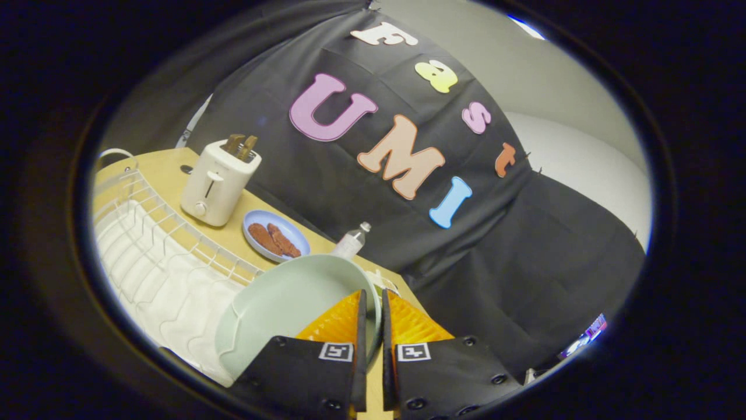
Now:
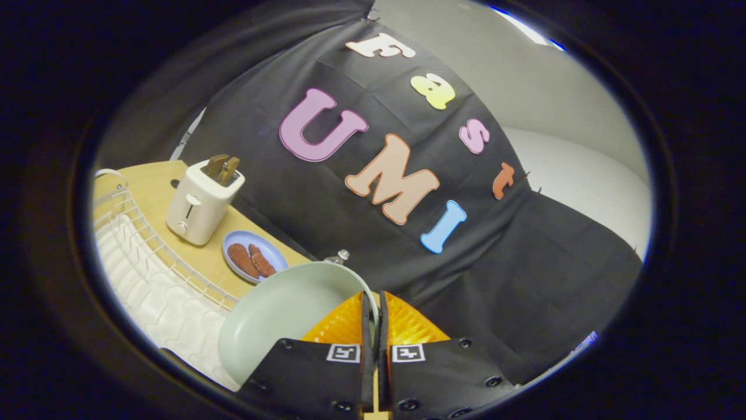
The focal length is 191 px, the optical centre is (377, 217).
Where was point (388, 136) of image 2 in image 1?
[396, 117]
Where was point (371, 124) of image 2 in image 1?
[380, 106]
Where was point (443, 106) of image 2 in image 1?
[446, 90]
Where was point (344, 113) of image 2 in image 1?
[353, 96]
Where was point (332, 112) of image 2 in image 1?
[342, 95]
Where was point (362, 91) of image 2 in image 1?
[369, 76]
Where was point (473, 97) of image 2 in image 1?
[475, 82]
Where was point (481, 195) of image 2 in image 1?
[485, 172]
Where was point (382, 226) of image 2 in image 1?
[393, 201]
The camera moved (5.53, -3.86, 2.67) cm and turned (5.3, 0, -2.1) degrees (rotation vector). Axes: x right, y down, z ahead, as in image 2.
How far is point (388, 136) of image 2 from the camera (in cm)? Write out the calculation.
In image 1: (396, 117)
Lens distortion: too large to triangulate
Depth by eye: about 74.6 cm
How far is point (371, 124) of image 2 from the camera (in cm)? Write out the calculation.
In image 1: (380, 106)
Lens distortion: too large to triangulate
Depth by eye: about 71.4 cm
